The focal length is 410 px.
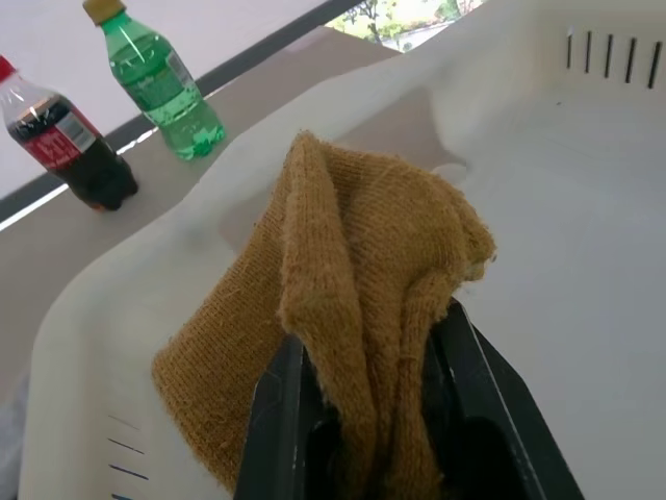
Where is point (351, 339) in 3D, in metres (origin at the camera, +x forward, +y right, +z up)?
(0.061, 0.004, -0.013)

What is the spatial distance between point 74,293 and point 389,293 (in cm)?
13.8

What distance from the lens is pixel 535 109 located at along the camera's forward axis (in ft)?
0.70

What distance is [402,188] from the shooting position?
82 millimetres

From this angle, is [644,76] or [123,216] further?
[123,216]

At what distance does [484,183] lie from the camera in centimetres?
19.9

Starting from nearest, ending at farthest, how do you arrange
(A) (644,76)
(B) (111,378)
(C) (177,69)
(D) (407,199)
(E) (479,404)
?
(E) (479,404), (D) (407,199), (B) (111,378), (A) (644,76), (C) (177,69)

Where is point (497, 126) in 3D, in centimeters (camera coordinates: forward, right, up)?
(21.5, 9.1, 6.5)

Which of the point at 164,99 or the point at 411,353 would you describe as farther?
the point at 164,99

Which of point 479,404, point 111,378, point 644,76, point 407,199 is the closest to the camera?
point 479,404

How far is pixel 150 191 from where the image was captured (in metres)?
0.45

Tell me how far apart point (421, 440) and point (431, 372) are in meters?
0.01

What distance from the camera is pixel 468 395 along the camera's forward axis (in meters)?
0.06

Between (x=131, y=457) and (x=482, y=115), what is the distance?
21.7cm

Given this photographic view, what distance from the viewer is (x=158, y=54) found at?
37.7 cm

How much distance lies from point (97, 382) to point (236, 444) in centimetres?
7.2

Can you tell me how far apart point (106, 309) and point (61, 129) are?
0.31m

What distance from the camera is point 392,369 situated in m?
0.06

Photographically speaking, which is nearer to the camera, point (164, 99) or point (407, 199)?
point (407, 199)

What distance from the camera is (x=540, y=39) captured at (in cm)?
21.0

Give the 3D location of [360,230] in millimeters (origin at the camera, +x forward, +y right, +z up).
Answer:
(79, 7, 4)

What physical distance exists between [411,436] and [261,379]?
0.03 m

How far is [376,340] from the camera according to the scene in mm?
65
